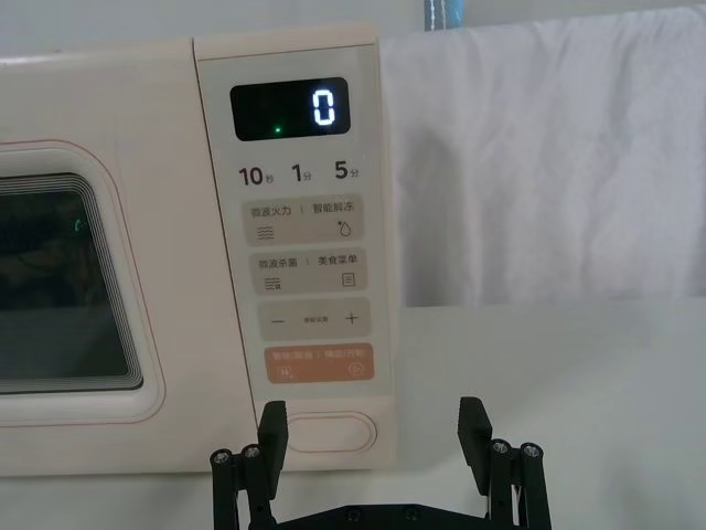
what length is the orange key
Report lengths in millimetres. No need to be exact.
58
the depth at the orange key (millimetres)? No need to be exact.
235
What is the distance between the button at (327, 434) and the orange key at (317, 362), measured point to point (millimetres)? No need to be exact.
48
